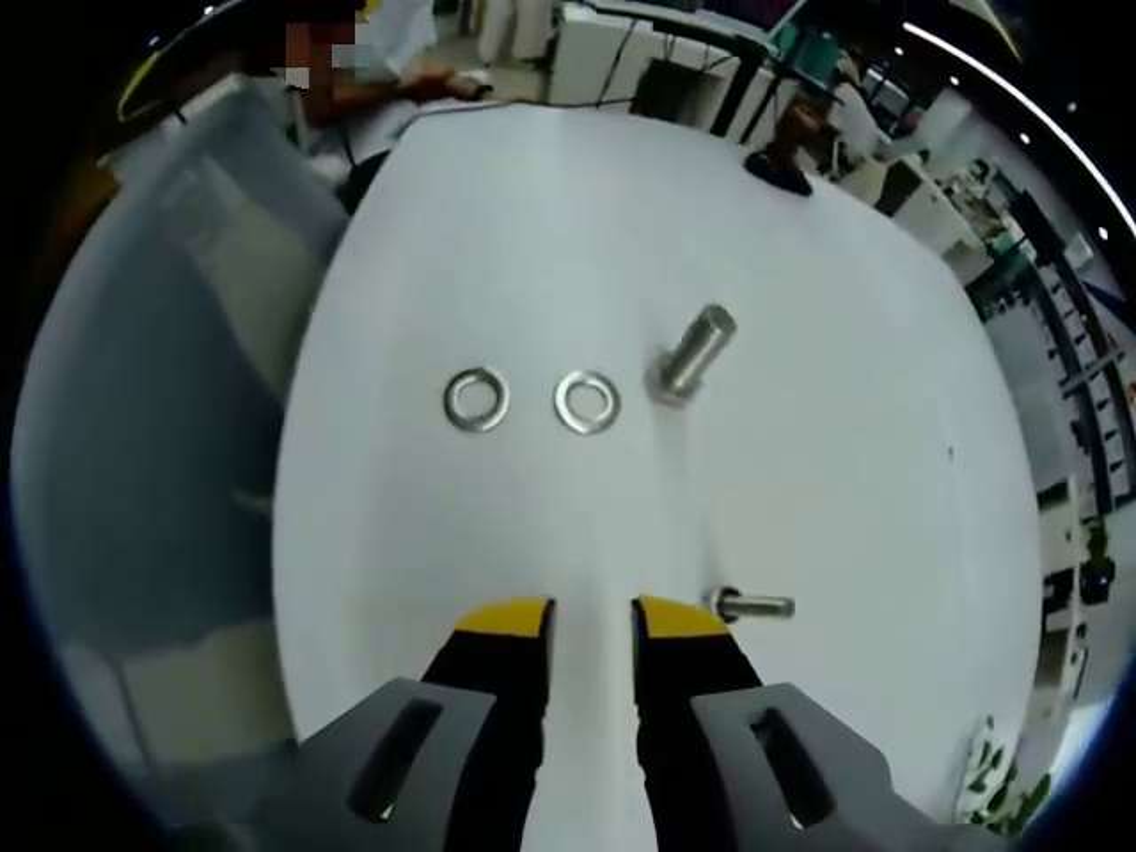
**Question:** Width across the small washer near (586,377), please.
(A) 35 mm
(B) 50 mm
**Answer:** (A) 35 mm

